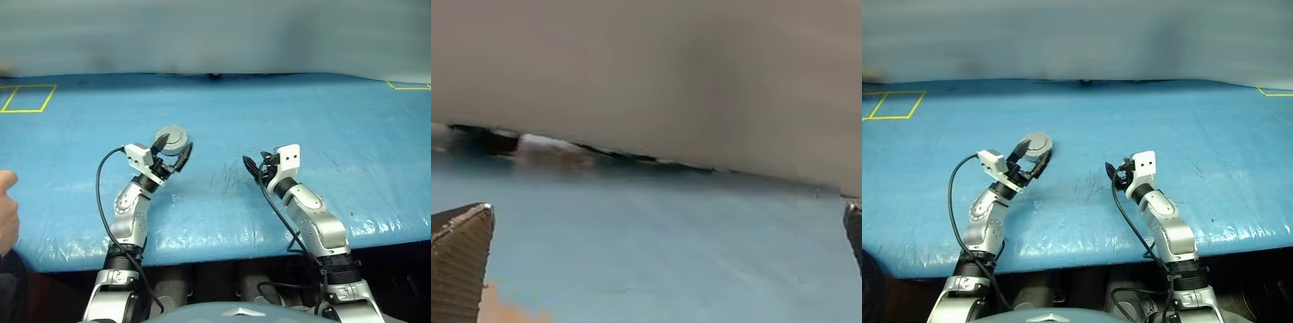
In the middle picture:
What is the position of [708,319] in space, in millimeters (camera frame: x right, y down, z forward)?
(38, 98, 323)

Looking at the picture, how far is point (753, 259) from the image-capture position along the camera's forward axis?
1.461 feet

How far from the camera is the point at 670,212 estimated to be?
1.670ft

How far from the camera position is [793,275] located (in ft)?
1.43

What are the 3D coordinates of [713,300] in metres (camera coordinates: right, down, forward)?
(0.045, 0.093, 0.352)

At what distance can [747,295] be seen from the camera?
1.224 feet

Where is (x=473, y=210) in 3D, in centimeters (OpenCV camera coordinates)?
(-3.2, 0.9, 9.7)

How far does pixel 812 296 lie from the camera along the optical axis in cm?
40.3

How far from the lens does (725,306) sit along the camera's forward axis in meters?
0.35

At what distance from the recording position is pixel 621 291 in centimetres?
32.8

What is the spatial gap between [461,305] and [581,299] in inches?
8.86

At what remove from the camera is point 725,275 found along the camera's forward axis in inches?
15.65

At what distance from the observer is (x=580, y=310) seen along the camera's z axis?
293 millimetres
